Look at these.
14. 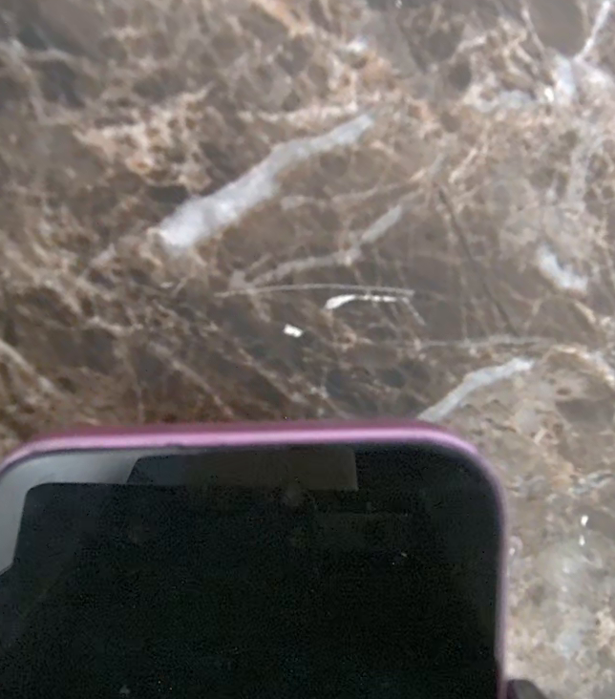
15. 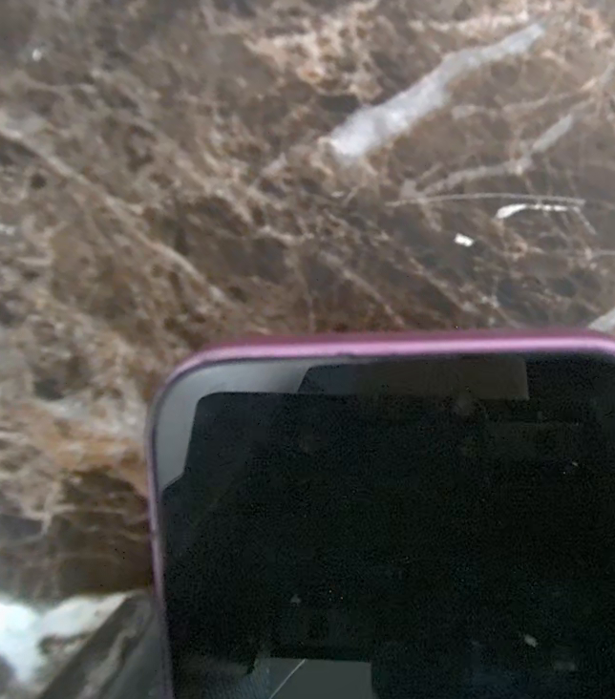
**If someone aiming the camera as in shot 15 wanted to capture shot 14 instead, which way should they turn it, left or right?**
Right

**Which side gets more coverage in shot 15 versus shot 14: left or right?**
Left

